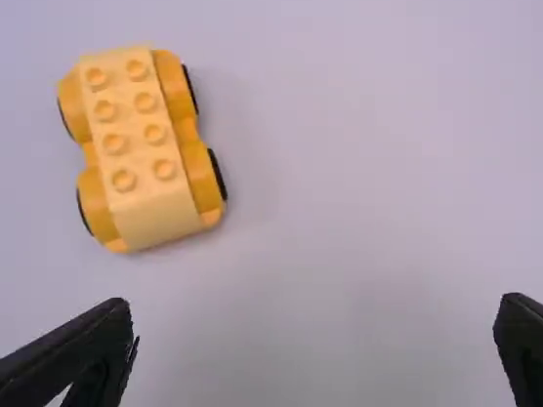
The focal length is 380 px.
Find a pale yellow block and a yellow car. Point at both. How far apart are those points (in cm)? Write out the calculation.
Pale yellow block: at (135, 145), depth ≈ 16.0 cm
Yellow car: at (150, 184), depth ≈ 15.7 cm
Offset in the image plane ≈ 1.8 cm
Depth offset = 16.0 − 15.7 = 0.3 cm
Straight-line distance = √(offset in the image plane² + depth offset²) = √(1.8² + 0.3²) = 1.8 cm
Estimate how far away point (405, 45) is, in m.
0.246
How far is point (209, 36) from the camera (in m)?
0.225
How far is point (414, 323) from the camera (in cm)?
19.6
